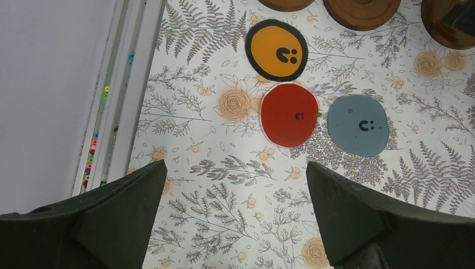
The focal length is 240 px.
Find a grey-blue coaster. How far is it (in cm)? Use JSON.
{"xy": [358, 128], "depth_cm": 32.5}
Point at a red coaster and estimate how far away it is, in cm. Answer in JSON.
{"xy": [289, 110], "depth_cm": 32.2}
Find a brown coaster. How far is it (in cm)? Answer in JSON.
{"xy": [362, 15], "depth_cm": 33.0}
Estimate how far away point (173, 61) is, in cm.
32.1
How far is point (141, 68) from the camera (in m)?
0.328
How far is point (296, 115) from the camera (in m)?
0.322
